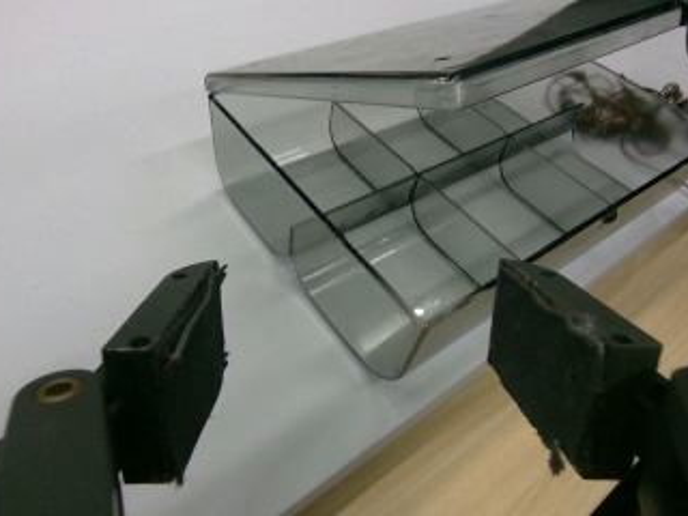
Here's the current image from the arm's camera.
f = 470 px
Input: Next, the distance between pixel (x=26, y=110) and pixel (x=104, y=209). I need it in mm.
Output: 86
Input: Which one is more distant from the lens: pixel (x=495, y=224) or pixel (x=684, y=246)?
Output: pixel (x=684, y=246)
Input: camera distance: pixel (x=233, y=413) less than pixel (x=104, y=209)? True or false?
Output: true
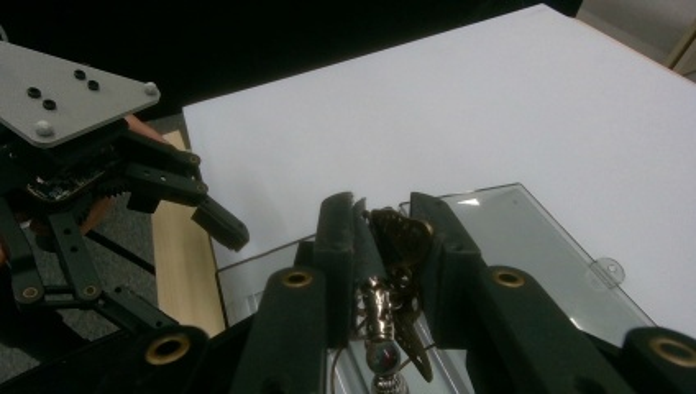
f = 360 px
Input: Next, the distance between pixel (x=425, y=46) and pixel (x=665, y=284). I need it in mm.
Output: 335
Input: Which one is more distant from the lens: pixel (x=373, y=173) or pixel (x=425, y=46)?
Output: pixel (x=425, y=46)
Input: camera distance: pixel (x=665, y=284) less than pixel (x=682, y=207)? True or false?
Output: true
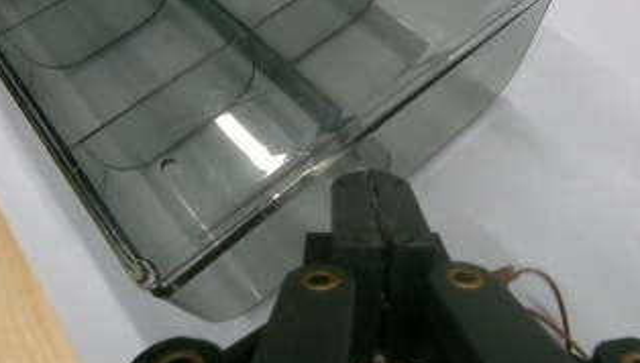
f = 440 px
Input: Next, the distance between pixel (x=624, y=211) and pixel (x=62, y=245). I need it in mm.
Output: 174
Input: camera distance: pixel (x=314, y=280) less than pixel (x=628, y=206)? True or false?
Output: true
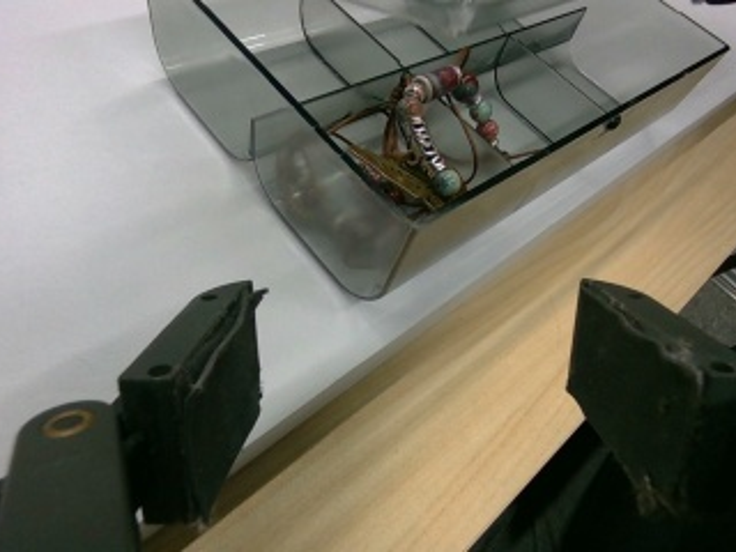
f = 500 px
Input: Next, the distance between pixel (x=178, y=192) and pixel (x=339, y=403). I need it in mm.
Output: 82
